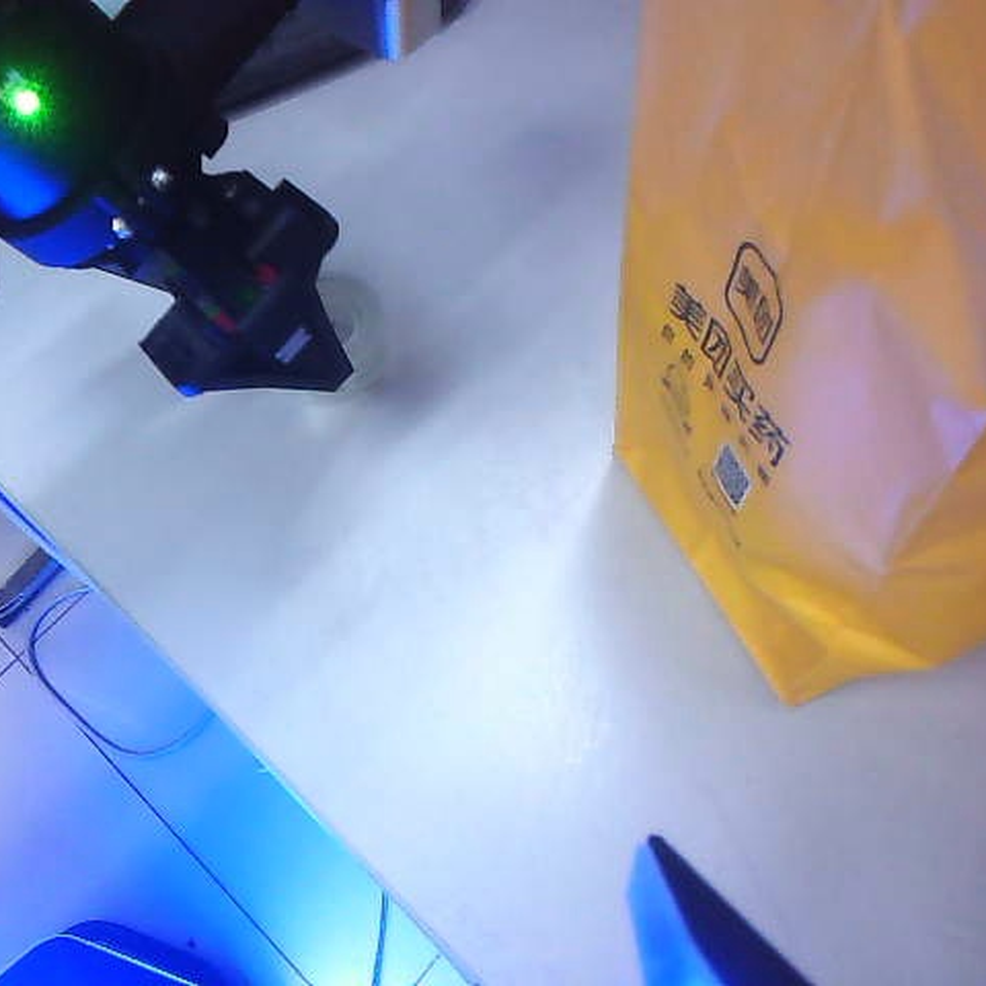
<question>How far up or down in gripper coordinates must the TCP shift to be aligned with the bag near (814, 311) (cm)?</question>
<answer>up: 2.4</answer>
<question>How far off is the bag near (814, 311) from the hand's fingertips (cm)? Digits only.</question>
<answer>12.7</answer>
